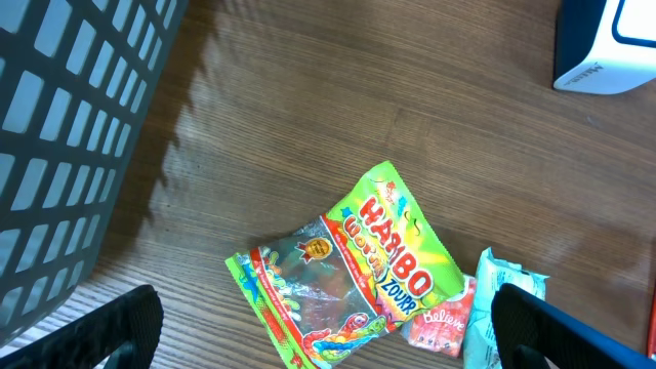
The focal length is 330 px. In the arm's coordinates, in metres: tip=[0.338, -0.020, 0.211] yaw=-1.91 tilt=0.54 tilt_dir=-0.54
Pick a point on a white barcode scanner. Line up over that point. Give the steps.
White barcode scanner: at (605, 65)
Spot straight below the gripper: (300, 239)
Offset right in the picture ≈ 0.282 m
Offset up in the picture ≈ 0.164 m
Picture right, in the arm's axes = (cos(yaw), sin(yaw)) = (cos(-1.91), sin(-1.91)) = (-0.333, -0.943)
Picture up, in the arm's axes = (-sin(yaw), cos(yaw)) = (0.943, -0.333)
Move = offset right × picture right + offset up × picture up = 0.282 × (-0.333, -0.943) + 0.164 × (0.943, -0.333) = (0.061, -0.321) m
Target = tip + move = (0.338, -0.020) + (0.061, -0.321) = (0.399, -0.341) m
Length of the move = √(0.061² + (-0.321)²) = 0.327 m
Lined up to begin with (within 0.02 m)? 0.327 ≥ 0.02, so no
